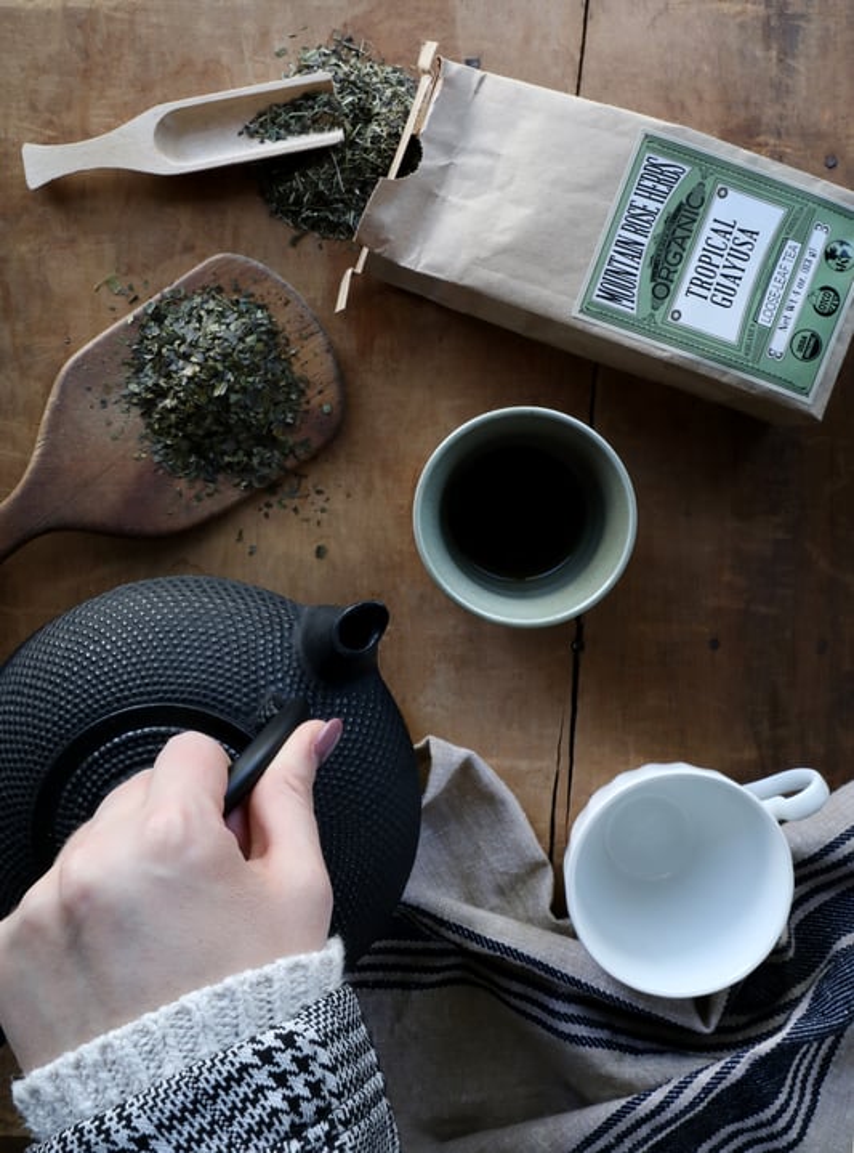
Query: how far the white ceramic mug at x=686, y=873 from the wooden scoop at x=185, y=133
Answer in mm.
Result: 353
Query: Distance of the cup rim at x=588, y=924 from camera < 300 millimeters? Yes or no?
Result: No.
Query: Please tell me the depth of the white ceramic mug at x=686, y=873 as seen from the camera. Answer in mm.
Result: 670
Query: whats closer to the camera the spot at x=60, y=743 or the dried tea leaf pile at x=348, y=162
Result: spot at x=60, y=743
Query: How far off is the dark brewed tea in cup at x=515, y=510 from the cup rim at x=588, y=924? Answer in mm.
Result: 164
